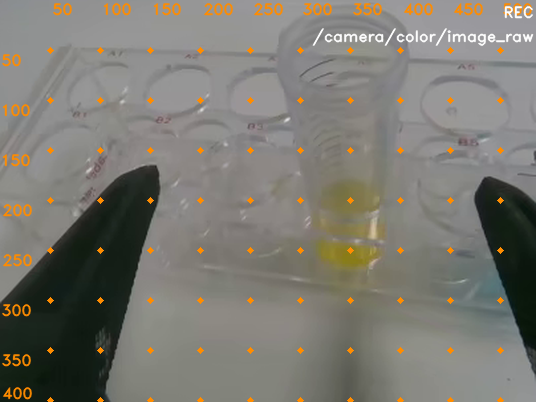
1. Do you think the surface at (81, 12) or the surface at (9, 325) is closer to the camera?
the surface at (9, 325)
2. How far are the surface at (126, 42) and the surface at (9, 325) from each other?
roughly 0.277 m
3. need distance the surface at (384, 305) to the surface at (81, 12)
roughly 0.312 m
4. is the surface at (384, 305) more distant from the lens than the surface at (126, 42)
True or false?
false
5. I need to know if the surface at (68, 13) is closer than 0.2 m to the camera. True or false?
false
